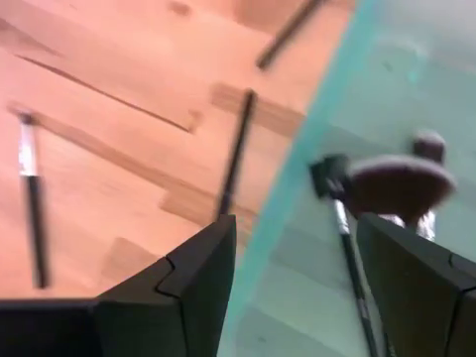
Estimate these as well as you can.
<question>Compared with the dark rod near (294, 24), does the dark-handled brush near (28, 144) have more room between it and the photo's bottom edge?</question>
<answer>no</answer>
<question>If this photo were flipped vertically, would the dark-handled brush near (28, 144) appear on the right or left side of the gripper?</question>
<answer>left</answer>
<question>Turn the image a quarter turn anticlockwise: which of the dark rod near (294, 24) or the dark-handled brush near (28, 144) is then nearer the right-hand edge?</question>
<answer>the dark-handled brush</answer>
